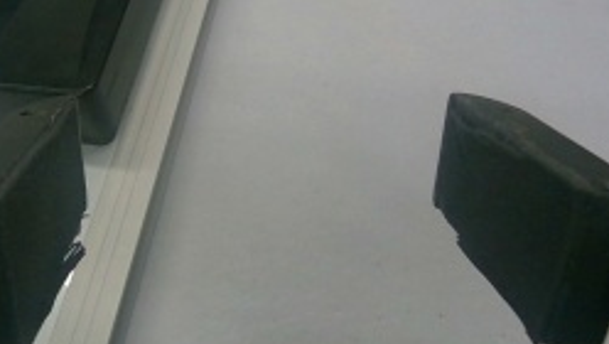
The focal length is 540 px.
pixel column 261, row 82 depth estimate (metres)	0.205
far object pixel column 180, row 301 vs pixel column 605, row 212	pixel column 180, row 301
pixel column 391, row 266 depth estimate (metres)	0.173
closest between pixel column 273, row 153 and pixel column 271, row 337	pixel column 271, row 337
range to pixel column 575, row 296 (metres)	0.082
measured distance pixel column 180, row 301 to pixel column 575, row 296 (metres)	0.111
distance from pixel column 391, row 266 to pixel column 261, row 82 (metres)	0.083
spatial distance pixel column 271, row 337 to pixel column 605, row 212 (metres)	0.105
